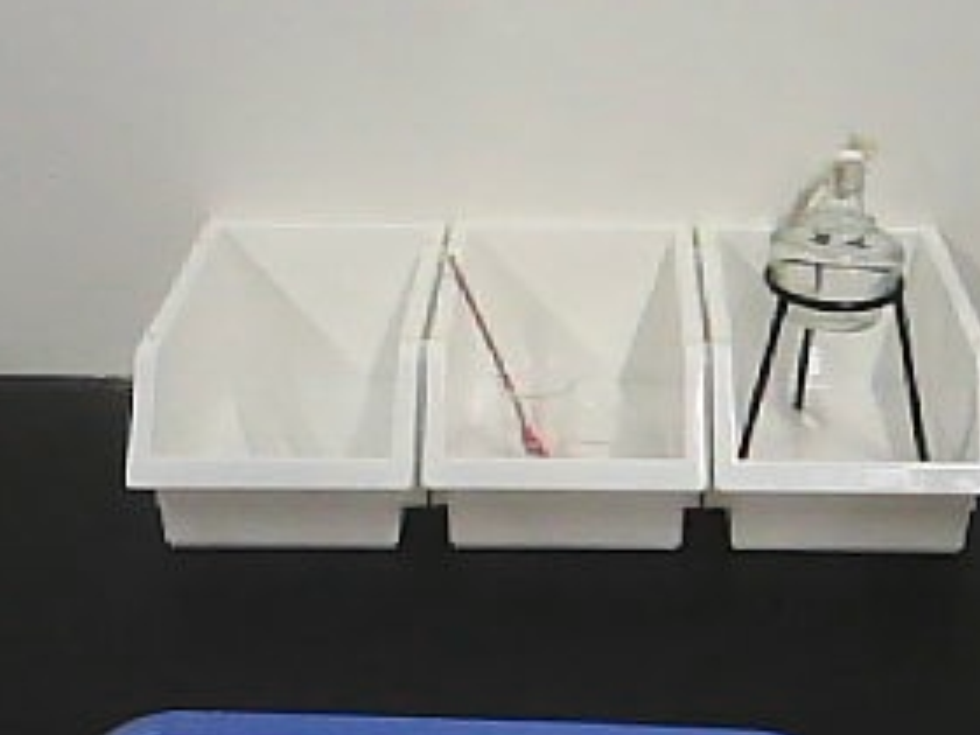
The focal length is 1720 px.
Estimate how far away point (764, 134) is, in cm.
107.8
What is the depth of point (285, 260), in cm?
110.2
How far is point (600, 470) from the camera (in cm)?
92.5
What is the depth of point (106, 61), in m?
1.06
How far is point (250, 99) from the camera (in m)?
1.07
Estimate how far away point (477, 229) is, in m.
1.10
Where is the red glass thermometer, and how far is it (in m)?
(533, 439), 1.039 m
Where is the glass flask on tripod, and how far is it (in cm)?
(838, 264), 100.5 cm
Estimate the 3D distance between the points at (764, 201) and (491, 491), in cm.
28.6
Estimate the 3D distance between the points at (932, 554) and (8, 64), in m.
0.63
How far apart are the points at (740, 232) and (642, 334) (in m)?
0.09
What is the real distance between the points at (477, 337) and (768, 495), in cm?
26.3
